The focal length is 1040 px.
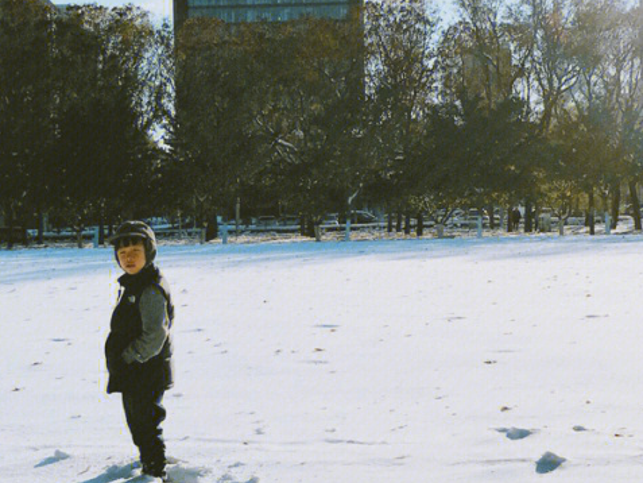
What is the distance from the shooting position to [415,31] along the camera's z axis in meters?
45.6

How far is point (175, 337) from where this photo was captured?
34.1 ft

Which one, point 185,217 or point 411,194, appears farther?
point 185,217

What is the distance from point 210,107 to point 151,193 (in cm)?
412

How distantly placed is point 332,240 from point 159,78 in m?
11.8

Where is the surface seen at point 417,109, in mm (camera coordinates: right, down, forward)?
(4262, -5908, 47052)

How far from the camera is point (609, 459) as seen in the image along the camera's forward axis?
5422mm

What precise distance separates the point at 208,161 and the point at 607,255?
2035 cm

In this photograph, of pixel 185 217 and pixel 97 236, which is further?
pixel 185 217

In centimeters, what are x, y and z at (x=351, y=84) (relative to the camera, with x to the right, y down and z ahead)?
(119, -641, 4262)

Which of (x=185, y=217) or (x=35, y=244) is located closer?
(x=35, y=244)

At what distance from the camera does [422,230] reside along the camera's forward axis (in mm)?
47908

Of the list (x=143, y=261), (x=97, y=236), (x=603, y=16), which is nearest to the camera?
(x=143, y=261)

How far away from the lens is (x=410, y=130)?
44383 mm

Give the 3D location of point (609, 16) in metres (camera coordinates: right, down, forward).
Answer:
(12.04, -9.42, 44.32)

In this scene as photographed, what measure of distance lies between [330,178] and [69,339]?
32.2 m

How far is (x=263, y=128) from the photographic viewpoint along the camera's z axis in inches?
1678

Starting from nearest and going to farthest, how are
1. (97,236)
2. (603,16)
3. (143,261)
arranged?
(143,261), (97,236), (603,16)

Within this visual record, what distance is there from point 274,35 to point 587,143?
14.9 m

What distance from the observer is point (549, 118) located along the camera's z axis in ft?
145

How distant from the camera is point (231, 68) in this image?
4163 cm

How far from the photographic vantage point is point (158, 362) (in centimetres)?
534

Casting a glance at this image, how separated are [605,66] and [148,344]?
44.0 metres
